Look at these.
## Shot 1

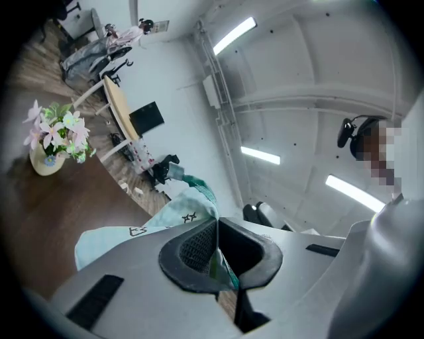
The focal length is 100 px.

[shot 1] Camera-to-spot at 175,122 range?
around 2.77 m

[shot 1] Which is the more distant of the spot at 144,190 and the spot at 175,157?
the spot at 175,157

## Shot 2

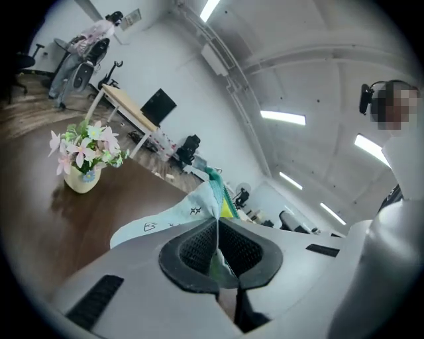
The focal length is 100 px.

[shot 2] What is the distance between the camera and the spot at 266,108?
around 3.01 m

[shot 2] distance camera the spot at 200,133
around 3.16 m

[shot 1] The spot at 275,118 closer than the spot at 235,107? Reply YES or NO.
YES

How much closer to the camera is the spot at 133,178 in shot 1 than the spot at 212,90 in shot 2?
0.73 m

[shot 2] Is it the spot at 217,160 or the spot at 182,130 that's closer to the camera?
the spot at 182,130

